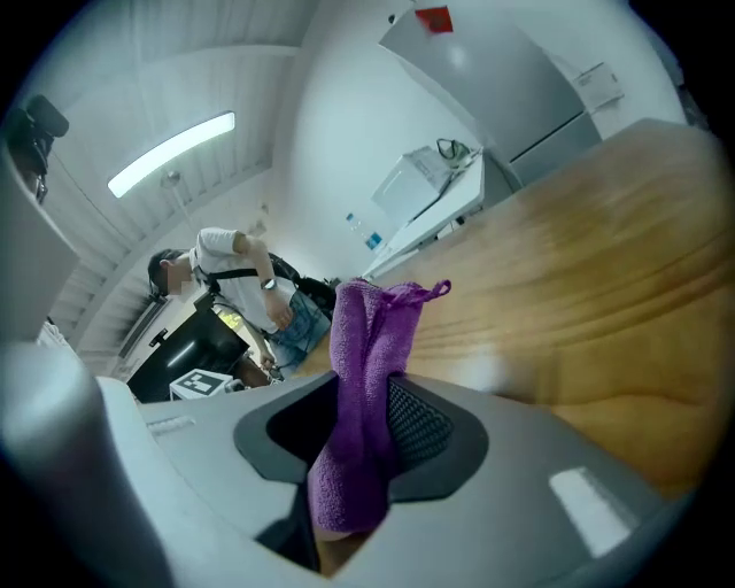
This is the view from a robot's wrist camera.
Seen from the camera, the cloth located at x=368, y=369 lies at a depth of 100 millimeters.
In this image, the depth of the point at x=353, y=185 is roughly 1839 millimeters.
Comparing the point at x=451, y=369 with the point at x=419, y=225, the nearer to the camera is the point at x=451, y=369.
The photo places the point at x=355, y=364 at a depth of 100 millimeters.
